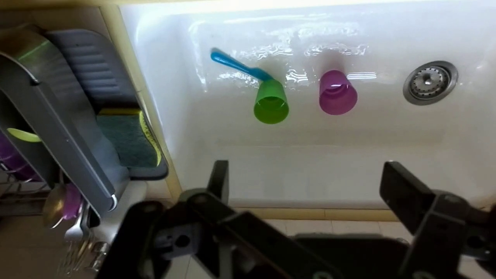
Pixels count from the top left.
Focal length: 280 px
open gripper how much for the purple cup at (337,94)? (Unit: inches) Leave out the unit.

2.9

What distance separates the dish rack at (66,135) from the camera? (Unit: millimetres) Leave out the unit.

389

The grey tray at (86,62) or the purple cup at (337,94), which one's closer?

grey tray

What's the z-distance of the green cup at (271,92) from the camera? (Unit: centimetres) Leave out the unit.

61.6

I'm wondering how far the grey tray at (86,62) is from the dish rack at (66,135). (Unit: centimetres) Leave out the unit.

11.5

